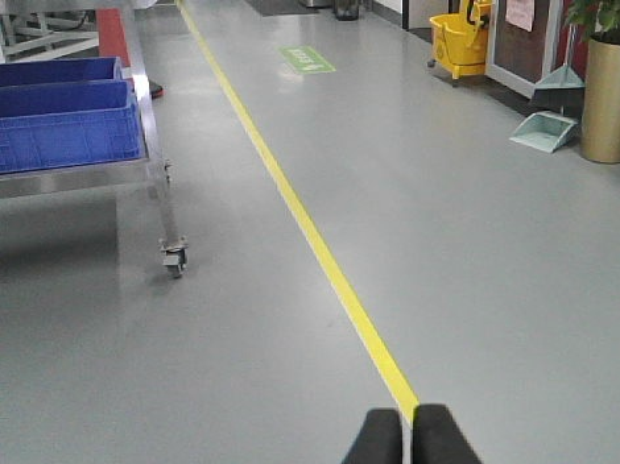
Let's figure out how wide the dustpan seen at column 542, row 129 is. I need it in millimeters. Roughly 279 mm.
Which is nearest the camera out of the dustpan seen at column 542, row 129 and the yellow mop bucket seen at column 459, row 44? The nearer one is the dustpan.
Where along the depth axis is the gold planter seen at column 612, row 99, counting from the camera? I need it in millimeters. The depth is 2846 mm.
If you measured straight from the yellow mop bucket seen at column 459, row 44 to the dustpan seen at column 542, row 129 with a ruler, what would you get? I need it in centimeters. It comes to 101.4 cm.
